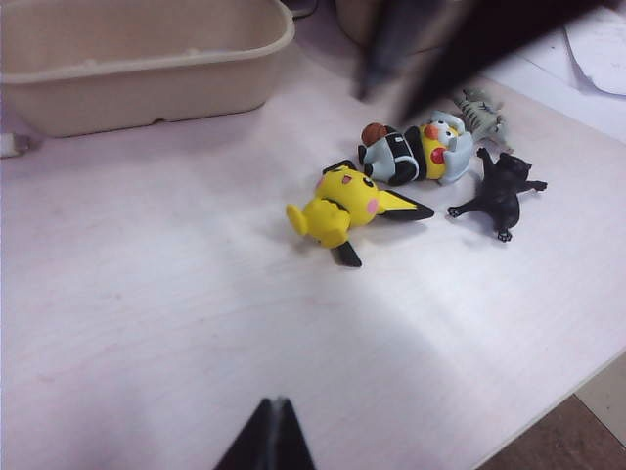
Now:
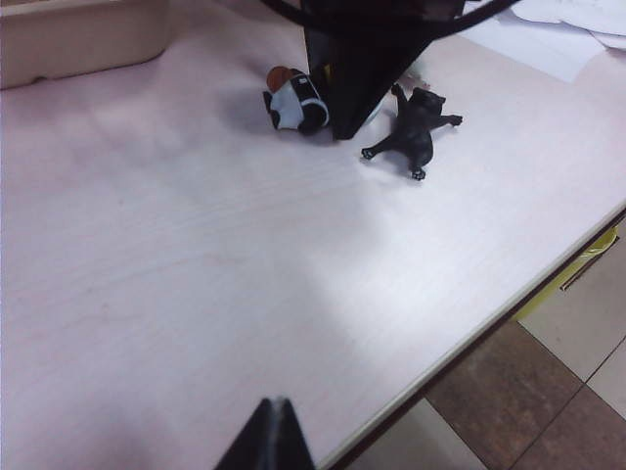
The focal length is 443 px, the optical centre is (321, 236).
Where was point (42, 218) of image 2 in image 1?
[161, 249]
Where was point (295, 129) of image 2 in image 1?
[386, 182]
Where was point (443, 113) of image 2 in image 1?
[529, 178]
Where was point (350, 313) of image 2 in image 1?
[439, 368]
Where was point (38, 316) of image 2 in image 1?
[157, 339]
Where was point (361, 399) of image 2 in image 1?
[451, 455]
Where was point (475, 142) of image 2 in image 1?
[559, 208]
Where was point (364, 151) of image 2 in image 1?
[450, 209]
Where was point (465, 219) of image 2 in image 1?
[550, 285]
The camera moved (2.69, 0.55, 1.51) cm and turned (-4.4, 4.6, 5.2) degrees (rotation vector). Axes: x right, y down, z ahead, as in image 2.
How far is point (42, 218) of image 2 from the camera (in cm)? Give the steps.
In image 1: (161, 249)
Lens distortion: small
Without the rotation = (161, 249) rotated by (4.4, -4.6, -5.2) degrees = (120, 231)
Disparity in x = 120 - 42 = 78 px
Pixels from centre = 120 - 321 = -201 px
Depth = (focal length * move right - pixels from centre * move ahead) / disparity = (443 * 2.69 - (-201) * 1.51) / 78 = (1191.67 - (-303.51)) / 78 = 1495.18 / 78 = 19.2 cm
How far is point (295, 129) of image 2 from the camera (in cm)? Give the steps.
In image 1: (386, 182)
Lens distortion: small
Without the rotation = (386, 182) rotated by (4.4, -4.6, -5.2) degrees = (344, 144)
Disparity in x = 344 - 295 = 49 px
Pixels from centre = 344 - 321 = 23 px
Depth = (focal length * move right - pixels from centre * move ahead) / disparity = (443 * 2.69 - 23 * 1.51) / 49 = (1191.67 - 34.73) / 49 = 1156.94 / 49 = 23.6 cm
